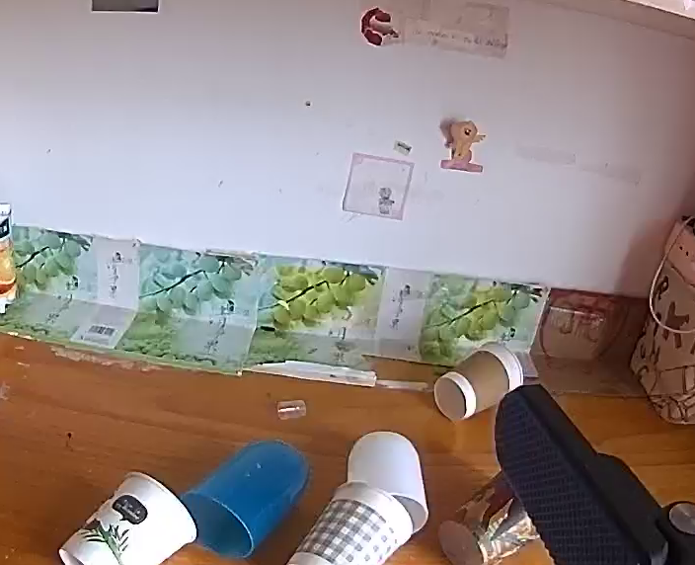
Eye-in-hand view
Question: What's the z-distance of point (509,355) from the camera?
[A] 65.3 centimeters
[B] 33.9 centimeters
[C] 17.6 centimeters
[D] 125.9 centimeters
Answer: [A]

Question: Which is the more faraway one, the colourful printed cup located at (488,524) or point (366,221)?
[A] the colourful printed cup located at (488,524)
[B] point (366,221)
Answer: [B]

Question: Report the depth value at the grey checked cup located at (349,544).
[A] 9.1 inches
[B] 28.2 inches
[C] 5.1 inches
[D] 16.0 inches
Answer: [D]

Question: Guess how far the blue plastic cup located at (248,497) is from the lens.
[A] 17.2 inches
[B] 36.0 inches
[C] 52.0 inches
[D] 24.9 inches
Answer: [A]

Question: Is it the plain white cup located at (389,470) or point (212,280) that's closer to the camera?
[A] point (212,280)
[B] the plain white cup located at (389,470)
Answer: [B]

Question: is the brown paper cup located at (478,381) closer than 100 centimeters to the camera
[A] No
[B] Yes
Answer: [B]

